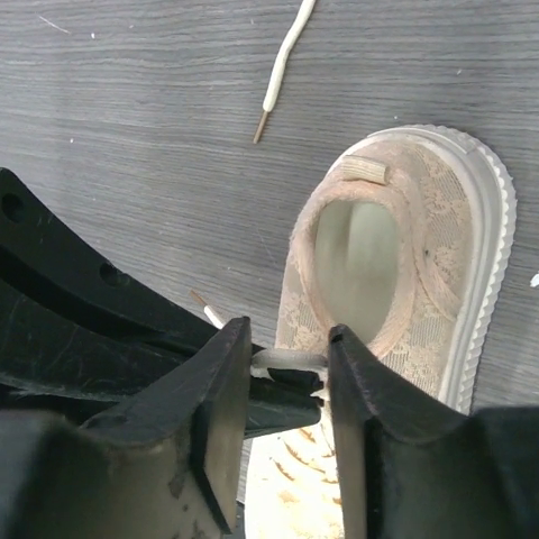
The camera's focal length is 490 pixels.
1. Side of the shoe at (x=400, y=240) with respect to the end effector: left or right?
right
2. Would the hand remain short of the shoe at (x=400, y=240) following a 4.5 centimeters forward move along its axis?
no
